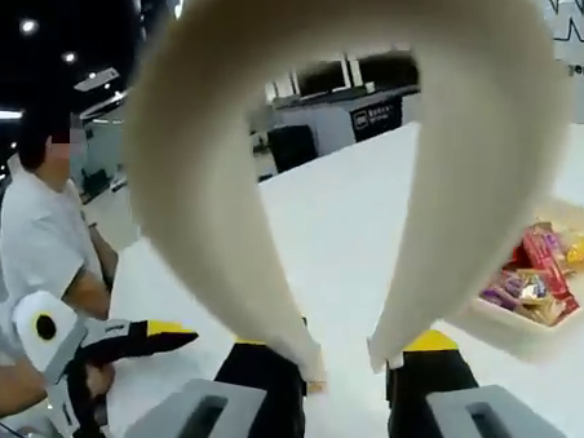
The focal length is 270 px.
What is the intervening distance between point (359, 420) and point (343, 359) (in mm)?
57

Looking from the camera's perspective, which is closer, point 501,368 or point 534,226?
point 501,368

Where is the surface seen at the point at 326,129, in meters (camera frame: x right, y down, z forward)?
(0.281, -0.761, 2.227)

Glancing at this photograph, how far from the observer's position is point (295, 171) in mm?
652

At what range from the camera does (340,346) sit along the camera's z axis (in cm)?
21.0

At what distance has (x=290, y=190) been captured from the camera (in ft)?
1.797

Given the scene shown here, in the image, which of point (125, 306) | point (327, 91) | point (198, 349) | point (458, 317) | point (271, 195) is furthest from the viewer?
point (327, 91)

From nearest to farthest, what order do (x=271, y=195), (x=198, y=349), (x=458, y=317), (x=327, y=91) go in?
(x=458, y=317) < (x=198, y=349) < (x=271, y=195) < (x=327, y=91)

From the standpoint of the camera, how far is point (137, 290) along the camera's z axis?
1.194ft

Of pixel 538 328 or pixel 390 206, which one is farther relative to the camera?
pixel 390 206

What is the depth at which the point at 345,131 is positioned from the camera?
2.045 metres

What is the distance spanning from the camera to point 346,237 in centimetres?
35.1

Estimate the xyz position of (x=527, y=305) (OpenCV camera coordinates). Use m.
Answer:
(0.165, 0.069, 0.135)

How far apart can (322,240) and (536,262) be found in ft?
0.845

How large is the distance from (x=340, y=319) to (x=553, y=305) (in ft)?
0.600

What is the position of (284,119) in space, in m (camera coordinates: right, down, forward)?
(-0.095, -1.028, 2.708)

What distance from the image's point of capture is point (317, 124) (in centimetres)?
229.3

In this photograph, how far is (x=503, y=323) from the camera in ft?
0.533

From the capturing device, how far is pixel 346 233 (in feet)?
1.174

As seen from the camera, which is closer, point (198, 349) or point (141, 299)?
point (198, 349)

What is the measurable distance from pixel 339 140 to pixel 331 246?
1.971m

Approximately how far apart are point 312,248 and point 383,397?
21.6 centimetres

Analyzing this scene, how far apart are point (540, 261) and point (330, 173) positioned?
0.461 m
